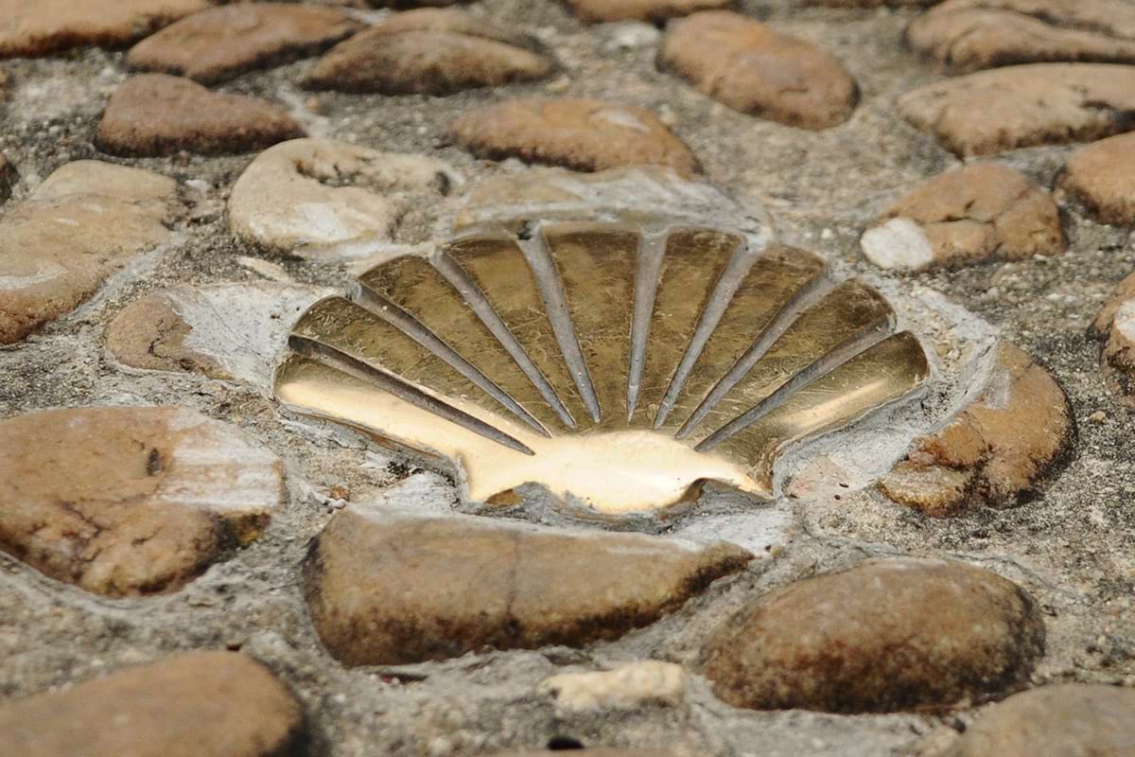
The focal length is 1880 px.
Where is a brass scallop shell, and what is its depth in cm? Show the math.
Position in the image: (602, 358)
Edges: (280, 367), (925, 358)
Apparent span = √((925 - 280)² + (367 - 358)²) = 645 px
Actual span ≈ 17.6 cm
Depth = focal length · actual span / apparent span = 1880 · 17.6 / 645 = 51.3 cm
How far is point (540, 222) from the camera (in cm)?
58.2
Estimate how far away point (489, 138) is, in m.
0.622
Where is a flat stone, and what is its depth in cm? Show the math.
Position in the image: (494, 588)
Edges: (306, 591), (749, 557)
Apparent span = √((749 - 306)² + (591 - 557)²) = 444 px
Actual span ≈ 10.3 cm
Depth = focal length · actual span / apparent span = 1880 · 10.3 / 444 = 43.6 cm
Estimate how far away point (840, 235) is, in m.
0.590
